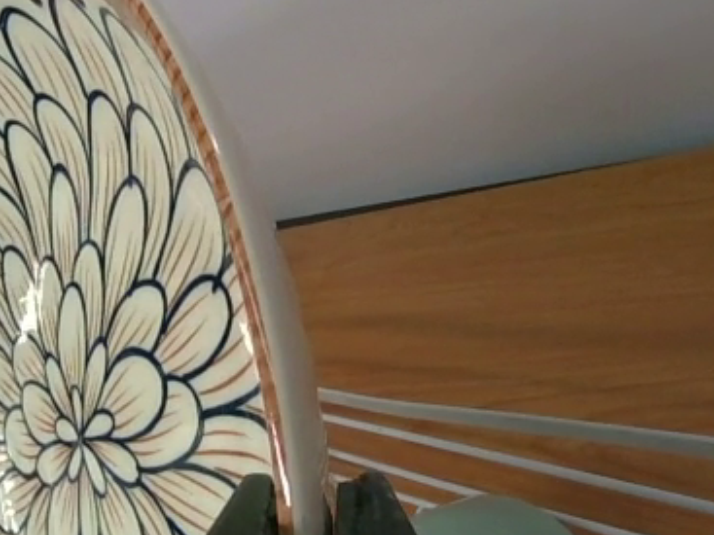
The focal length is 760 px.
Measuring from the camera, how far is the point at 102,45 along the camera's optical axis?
0.459 feet

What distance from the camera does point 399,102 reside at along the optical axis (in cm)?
56.7

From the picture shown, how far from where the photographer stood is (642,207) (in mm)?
457

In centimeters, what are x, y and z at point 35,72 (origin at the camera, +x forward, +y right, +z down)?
(15.6, -6.8, -4.1)

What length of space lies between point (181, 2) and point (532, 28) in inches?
11.10

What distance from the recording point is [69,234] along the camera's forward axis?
163mm

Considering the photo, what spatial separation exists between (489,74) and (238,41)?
20.8cm

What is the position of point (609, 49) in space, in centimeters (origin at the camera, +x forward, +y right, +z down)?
(44.3, 14.5, -12.5)

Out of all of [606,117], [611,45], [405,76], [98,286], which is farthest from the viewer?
[405,76]

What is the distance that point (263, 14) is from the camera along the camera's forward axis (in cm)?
55.2

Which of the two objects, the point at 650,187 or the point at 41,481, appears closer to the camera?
the point at 41,481

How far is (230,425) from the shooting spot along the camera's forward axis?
0.436 feet

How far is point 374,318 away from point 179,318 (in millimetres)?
433

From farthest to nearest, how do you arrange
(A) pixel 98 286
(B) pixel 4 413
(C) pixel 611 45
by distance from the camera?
1. (C) pixel 611 45
2. (B) pixel 4 413
3. (A) pixel 98 286

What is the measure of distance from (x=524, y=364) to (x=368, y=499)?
1.223ft

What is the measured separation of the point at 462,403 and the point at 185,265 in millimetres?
339

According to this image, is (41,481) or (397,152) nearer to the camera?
(41,481)

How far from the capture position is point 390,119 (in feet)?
1.93

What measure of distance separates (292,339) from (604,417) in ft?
1.10

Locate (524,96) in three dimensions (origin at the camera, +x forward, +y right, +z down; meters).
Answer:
(0.505, 0.109, -0.113)

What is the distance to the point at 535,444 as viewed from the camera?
1.314 ft

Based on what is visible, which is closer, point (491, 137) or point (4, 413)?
point (4, 413)

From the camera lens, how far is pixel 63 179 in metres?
0.16
